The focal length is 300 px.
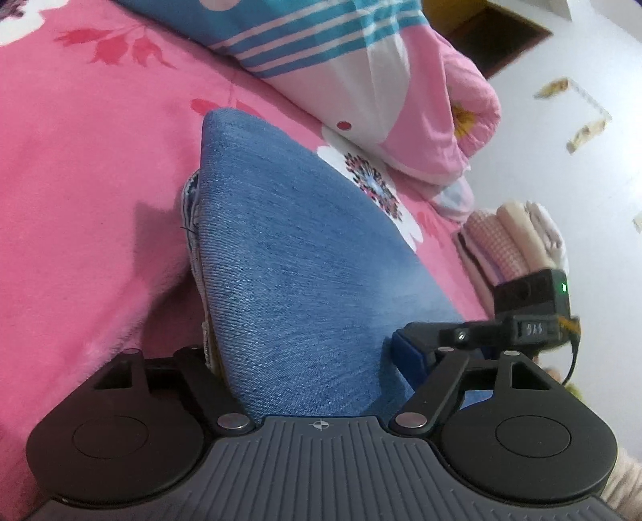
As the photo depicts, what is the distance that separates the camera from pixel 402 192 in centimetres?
56.8

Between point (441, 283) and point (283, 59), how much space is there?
0.39m

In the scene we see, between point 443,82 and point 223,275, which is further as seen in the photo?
point 443,82

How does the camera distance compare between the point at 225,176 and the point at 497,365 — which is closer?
the point at 497,365

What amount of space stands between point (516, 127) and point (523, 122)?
0.211ft

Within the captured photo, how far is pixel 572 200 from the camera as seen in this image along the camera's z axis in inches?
47.74

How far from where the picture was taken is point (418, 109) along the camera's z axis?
379 millimetres

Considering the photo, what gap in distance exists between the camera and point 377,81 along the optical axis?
33.5 centimetres

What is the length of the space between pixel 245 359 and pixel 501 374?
7.8cm

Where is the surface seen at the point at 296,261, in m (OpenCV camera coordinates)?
(-0.010, -0.001, 0.124)

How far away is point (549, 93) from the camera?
1.34 m

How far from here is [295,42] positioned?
0.28m

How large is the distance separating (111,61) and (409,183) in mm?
582

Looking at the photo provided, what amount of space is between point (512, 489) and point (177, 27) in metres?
0.45

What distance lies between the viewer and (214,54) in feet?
0.98

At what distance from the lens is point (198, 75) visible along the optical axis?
10.08 inches

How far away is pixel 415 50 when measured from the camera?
0.998 ft

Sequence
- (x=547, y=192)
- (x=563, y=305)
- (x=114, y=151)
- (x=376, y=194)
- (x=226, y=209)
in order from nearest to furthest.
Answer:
1. (x=226, y=209)
2. (x=114, y=151)
3. (x=563, y=305)
4. (x=376, y=194)
5. (x=547, y=192)

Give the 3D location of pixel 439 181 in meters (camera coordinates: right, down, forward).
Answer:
(0.252, -0.177, 0.590)

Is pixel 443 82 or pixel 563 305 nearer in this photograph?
pixel 563 305

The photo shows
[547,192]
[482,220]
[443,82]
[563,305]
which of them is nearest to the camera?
[563,305]

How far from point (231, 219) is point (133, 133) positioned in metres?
0.12

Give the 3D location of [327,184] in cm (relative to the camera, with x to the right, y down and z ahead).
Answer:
(0.3, -4.8, 17.4)
